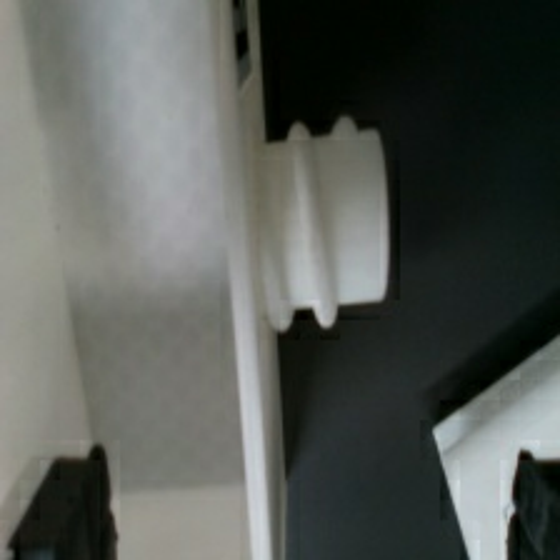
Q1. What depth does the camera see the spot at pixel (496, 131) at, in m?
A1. ~0.106 metres.

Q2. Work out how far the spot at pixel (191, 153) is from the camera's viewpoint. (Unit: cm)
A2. ~10.8 centimetres.

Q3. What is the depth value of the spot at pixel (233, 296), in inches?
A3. ~2.7 inches.

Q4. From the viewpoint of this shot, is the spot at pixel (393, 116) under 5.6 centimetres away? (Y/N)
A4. N.

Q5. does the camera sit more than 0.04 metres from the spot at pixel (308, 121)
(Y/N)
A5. Y.

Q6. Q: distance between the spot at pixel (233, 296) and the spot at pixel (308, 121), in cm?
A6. ~4.8 centimetres.

